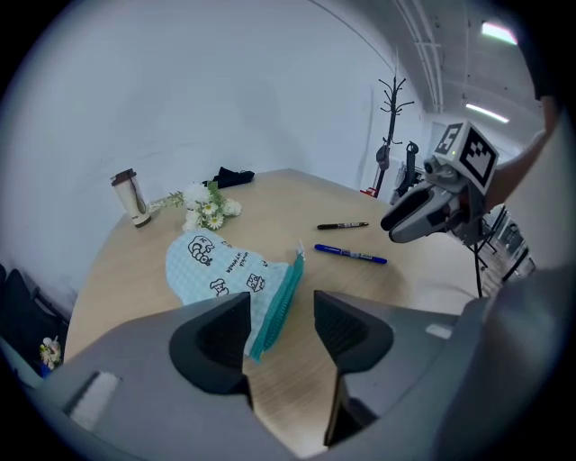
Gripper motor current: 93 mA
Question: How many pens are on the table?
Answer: There are two pens on the table.

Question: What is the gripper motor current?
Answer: The gripper motor current is 93 mA.

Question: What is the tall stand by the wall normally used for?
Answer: Hanging coats and bags

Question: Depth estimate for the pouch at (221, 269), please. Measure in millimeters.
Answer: Approximately 157 mm

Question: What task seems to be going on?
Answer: Picking up a patterned pouch

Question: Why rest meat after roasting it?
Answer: Resting lets the juices settle back into the meat so it stays moist.

